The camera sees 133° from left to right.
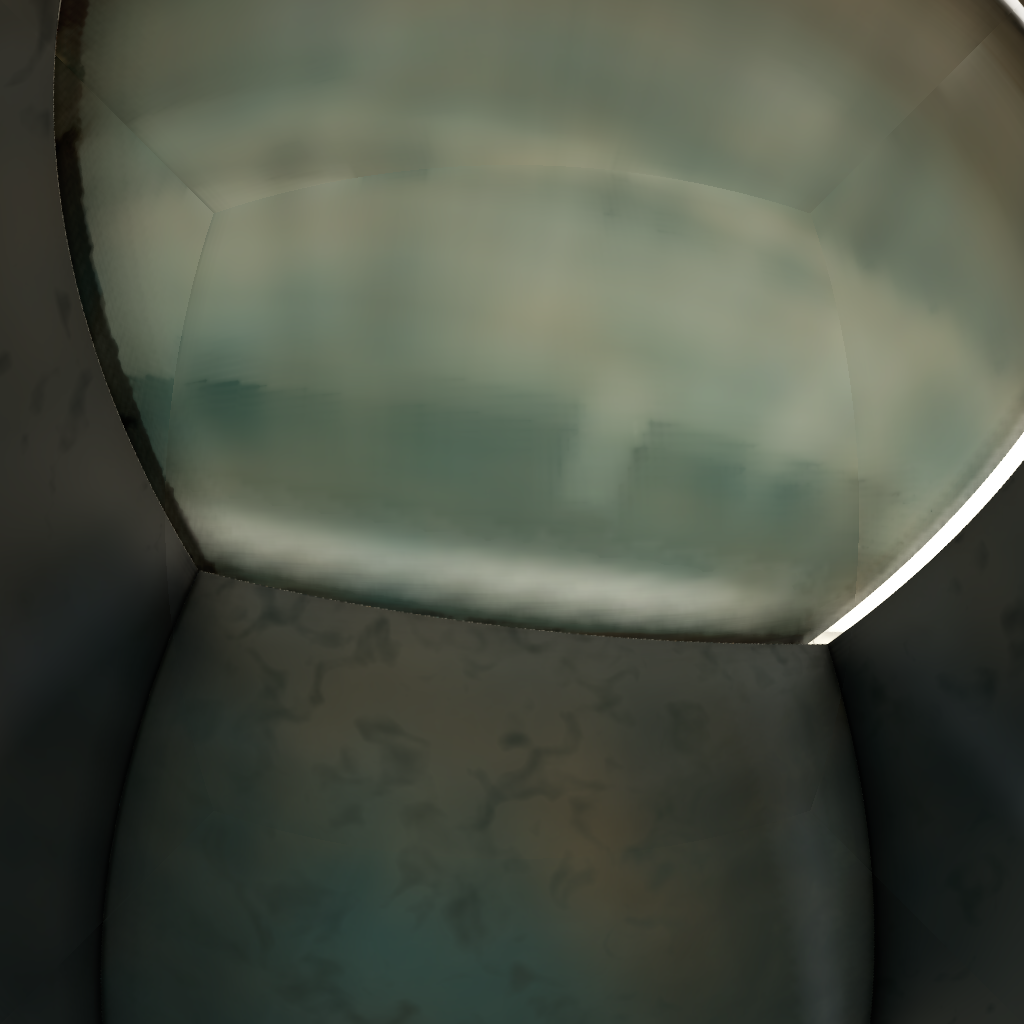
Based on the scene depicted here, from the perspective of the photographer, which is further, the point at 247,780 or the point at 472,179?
the point at 247,780

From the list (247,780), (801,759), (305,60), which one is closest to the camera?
(305,60)

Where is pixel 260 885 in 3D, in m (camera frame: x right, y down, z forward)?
(-0.125, 0.186, 0.138)

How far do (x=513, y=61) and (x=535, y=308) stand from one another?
8.2cm

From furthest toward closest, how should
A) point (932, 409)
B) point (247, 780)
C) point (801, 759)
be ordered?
point (801, 759)
point (247, 780)
point (932, 409)

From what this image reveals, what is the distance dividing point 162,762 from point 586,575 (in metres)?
0.273

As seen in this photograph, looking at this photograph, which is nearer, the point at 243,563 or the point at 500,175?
the point at 500,175

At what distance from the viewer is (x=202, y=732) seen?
0.182 meters

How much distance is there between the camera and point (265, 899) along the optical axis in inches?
5.25

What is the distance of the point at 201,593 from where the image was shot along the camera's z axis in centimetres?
23.5

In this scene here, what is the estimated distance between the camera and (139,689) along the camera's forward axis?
0.175 meters

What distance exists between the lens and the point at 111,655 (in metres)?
0.152

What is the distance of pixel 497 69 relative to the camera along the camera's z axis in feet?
0.254

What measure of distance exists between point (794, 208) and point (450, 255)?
115 millimetres

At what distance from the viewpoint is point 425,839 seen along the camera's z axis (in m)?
0.177

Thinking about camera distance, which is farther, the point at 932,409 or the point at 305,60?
the point at 932,409

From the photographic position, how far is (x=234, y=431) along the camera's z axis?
17.7cm

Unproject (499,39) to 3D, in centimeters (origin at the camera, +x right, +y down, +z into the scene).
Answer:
(-0.3, -12.8, 7.0)

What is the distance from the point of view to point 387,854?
0.167m

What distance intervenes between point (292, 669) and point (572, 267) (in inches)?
9.55

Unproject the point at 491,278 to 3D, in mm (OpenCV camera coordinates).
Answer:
(-7, -75, 129)

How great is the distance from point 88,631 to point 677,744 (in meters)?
0.330

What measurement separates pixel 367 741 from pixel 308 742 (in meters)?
0.033
